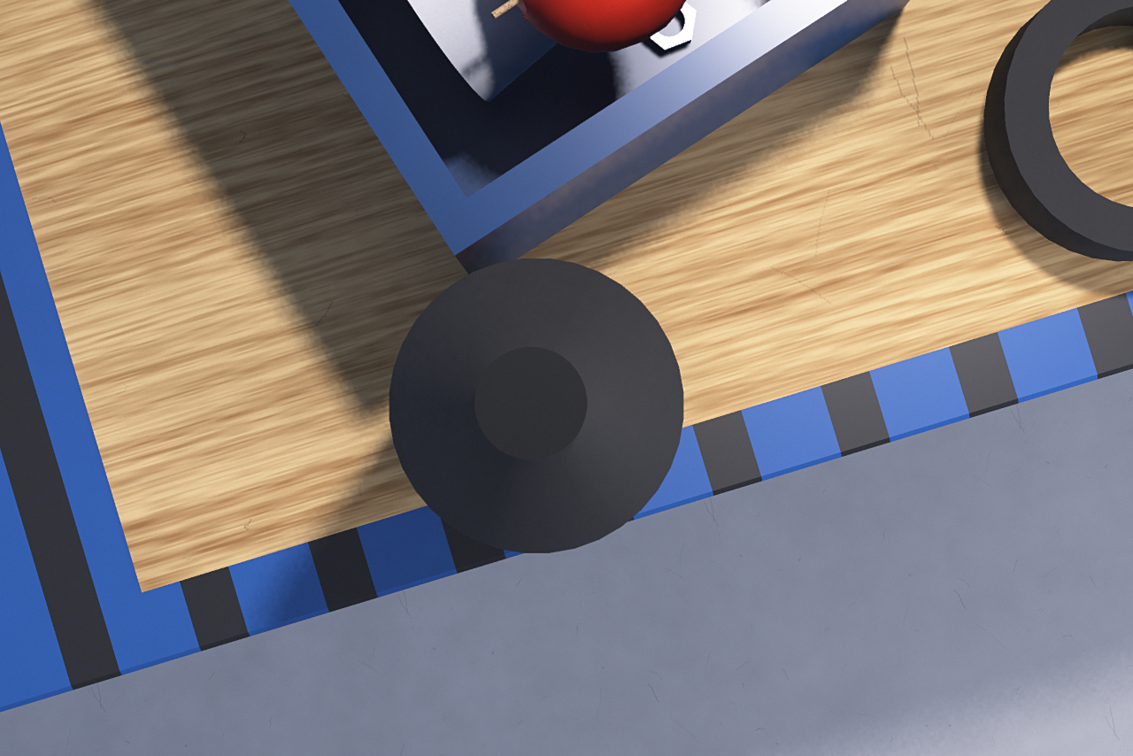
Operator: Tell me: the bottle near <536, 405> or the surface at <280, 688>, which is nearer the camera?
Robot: bottle near <536, 405>
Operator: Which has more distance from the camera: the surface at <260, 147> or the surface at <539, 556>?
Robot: surface at <539, 556>
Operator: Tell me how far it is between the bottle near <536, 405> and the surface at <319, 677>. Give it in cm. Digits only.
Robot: 119
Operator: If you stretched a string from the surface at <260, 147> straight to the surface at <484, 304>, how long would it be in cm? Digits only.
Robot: 28
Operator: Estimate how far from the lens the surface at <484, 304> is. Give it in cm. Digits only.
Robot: 72
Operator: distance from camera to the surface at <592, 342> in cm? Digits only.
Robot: 71
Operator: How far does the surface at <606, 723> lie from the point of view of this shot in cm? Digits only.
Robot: 182
